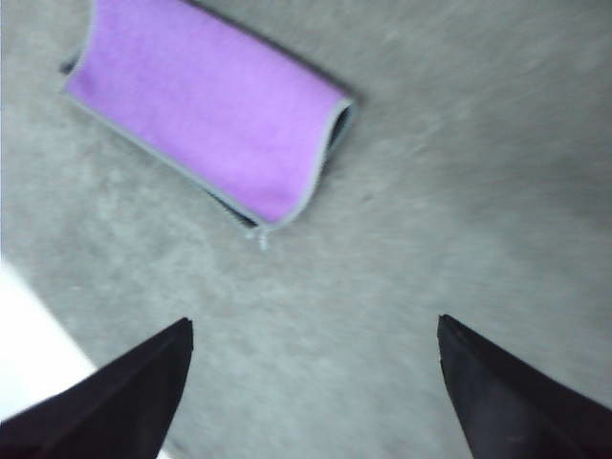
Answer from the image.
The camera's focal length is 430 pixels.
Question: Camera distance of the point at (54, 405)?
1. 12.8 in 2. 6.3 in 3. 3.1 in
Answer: 3

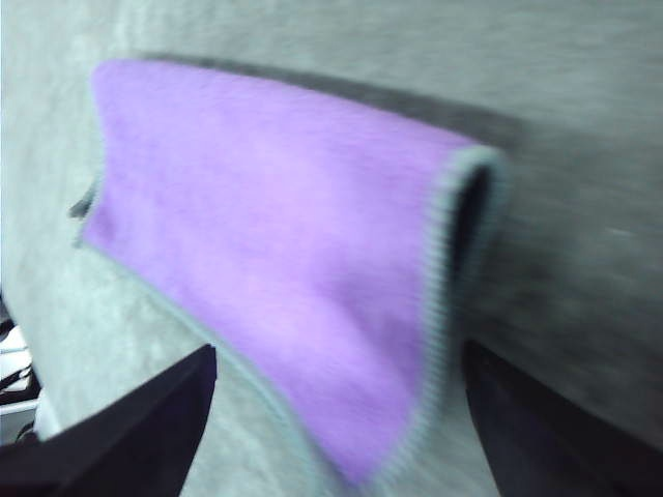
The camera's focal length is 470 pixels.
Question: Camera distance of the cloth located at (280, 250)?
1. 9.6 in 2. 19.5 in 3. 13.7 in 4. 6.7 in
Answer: 4

